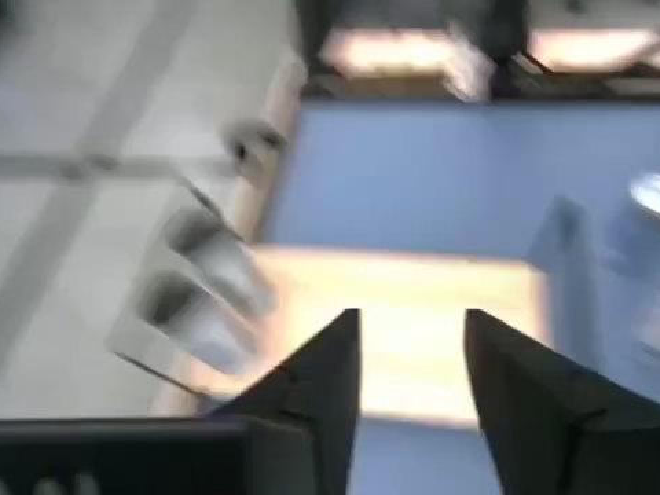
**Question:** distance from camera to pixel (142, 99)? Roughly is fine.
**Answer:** 2.46 meters

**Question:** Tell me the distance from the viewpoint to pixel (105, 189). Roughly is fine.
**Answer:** 2.11 meters

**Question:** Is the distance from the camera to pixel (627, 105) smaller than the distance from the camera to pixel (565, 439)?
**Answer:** no

